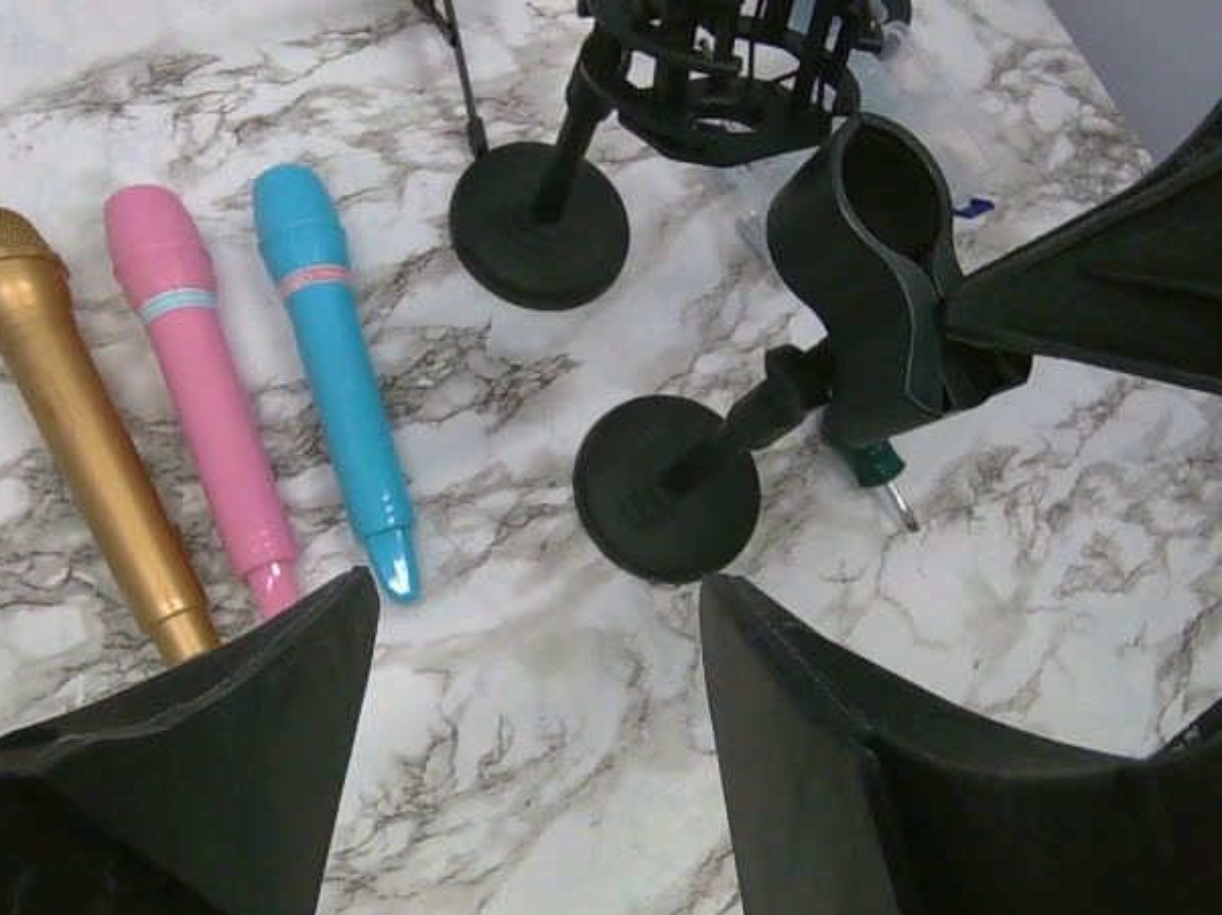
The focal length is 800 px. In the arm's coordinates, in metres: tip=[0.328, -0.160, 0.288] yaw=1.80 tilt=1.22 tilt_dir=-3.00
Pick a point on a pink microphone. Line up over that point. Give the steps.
Pink microphone: pixel (163, 272)
Going straight down, the gripper lands at: (431, 706)
Gap right in the picture ≈ -0.144 m
Gap up in the picture ≈ 0.194 m
Picture right, in the arm's axes = (cos(yaw), sin(yaw)) = (cos(1.80), sin(1.80)) = (-0.227, 0.974)
Picture up, in the arm's axes = (-sin(yaw), cos(yaw)) = (-0.974, -0.227)
Move = gap right × picture right + gap up × picture up = -0.144 × (-0.227, 0.974) + 0.194 × (-0.974, -0.227) = (-0.156, -0.184) m
New position = tip + move = (0.328, -0.160) + (-0.156, -0.184) = (0.172, -0.344) m
Length of the move = √((-0.156)² + (-0.184)²) = 0.241 m
Lined up before moving (within 0.02 m)? 0.241 ≥ 0.02, so no
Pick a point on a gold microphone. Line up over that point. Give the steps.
Gold microphone: pixel (7, 278)
Going straight down, the gripper lands at: (431, 706)
Gap right in the picture ≈ -0.209 m
Gap up in the picture ≈ 0.180 m
Picture right, in the arm's axes = (cos(yaw), sin(yaw)) = (cos(1.80), sin(1.80)) = (-0.227, 0.974)
Picture up, in the arm's axes = (-sin(yaw), cos(yaw)) = (-0.974, -0.227)
Move = gap right × picture right + gap up × picture up = -0.209 × (-0.227, 0.974) + 0.180 × (-0.974, -0.227) = (-0.128, -0.244) m
New position = tip + move = (0.328, -0.160) + (-0.128, -0.244) = (0.200, -0.404) m
Length of the move = √((-0.128)² + (-0.244)²) = 0.276 m
Lined up before moving (within 0.02 m)? 0.276 ≥ 0.02, so no
